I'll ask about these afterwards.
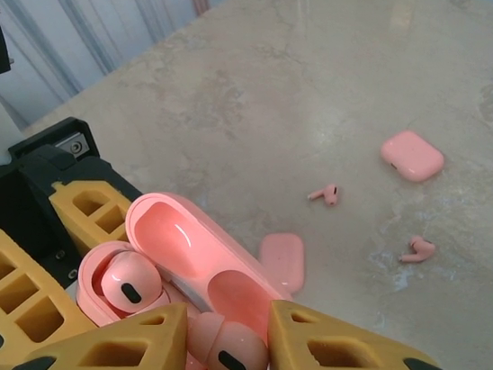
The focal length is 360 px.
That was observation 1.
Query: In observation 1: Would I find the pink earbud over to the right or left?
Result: left
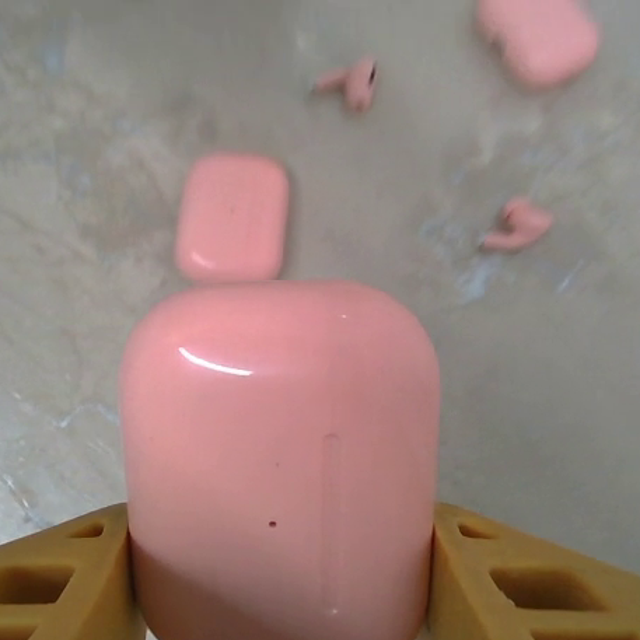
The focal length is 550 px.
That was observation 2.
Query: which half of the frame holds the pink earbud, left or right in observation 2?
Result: right
